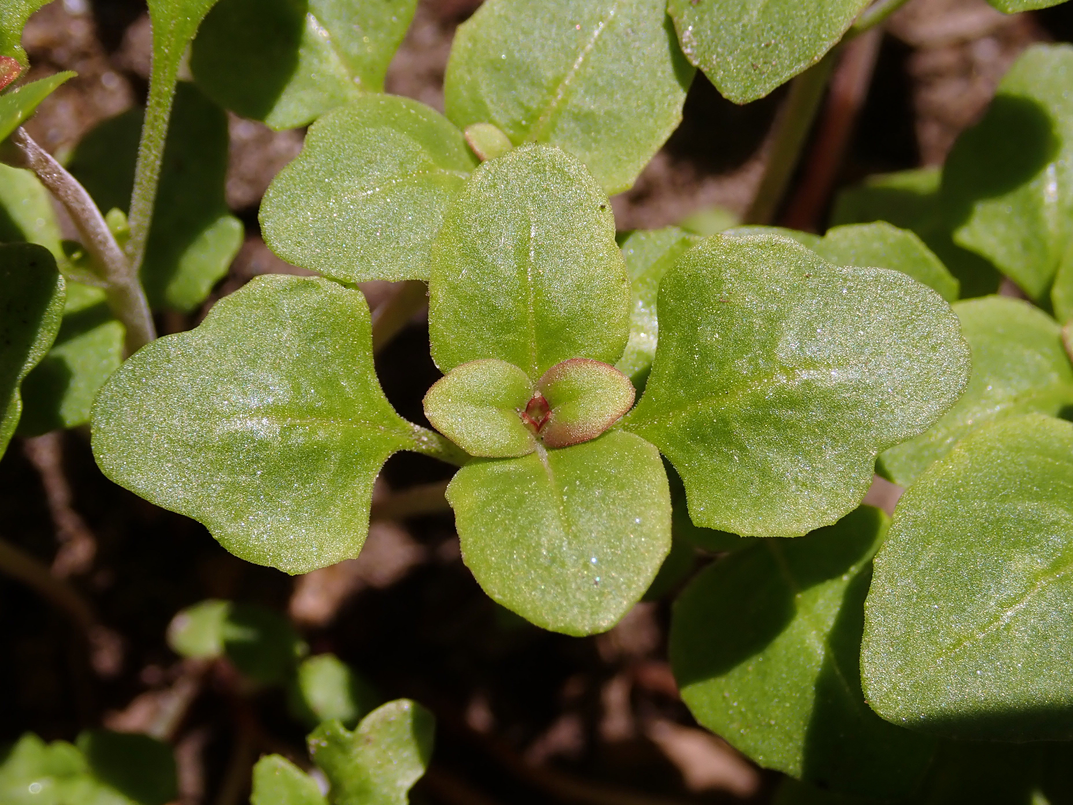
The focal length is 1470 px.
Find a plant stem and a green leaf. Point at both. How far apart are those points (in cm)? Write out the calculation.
Plant stem: pixel (94, 242), depth ≈ 5.8 cm
Green leaf: pixel (790, 380), depth ≈ 5.3 cm
Gap across the image ≈ 2.7 cm
Depth gap = 5.8 - 5.3 = 0.5 cm
Total distance = √(gap across the image² + depth gap²) = √(2.7² + 0.5²) = 2.7 cm
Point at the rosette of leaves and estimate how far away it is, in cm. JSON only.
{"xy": [544, 395], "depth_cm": 5.6}
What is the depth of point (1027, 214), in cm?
6.8
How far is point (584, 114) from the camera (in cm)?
6.0
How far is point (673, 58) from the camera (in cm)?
6.0
